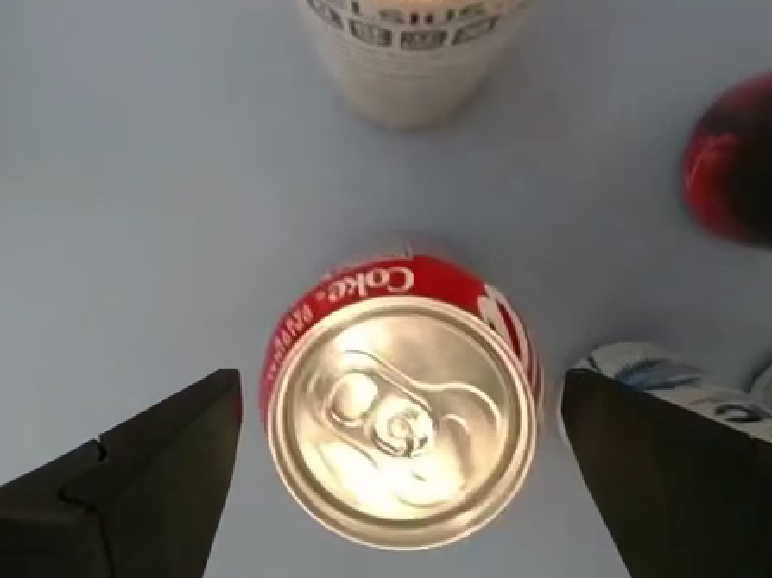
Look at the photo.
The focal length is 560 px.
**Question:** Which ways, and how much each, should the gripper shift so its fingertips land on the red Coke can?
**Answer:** Left: 0.0 inches, down: 0.1 inches, back: 0.2 inches.

